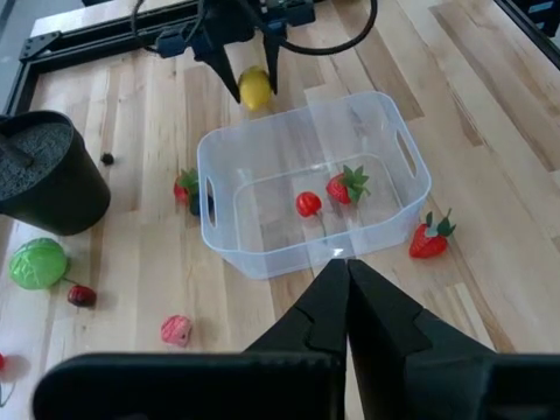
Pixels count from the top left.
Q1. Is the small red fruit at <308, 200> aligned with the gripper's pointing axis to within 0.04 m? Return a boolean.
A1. False

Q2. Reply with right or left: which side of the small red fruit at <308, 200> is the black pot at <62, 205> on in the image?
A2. Left

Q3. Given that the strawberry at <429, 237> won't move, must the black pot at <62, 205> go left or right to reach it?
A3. Right

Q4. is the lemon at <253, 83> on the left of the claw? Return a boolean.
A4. True

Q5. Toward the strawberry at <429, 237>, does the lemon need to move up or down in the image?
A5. Down

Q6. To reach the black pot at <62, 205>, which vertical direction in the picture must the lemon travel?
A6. Down

